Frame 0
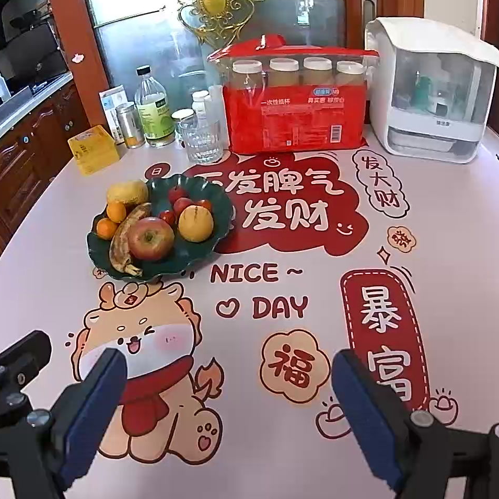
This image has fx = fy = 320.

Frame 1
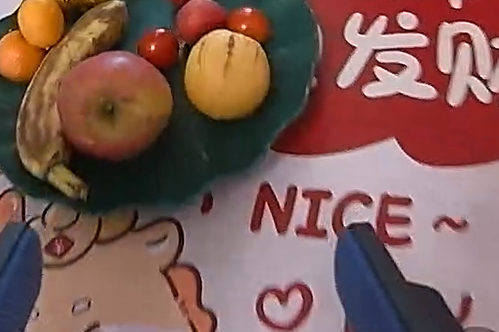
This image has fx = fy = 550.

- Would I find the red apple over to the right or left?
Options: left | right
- left
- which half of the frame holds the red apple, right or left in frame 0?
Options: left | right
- left
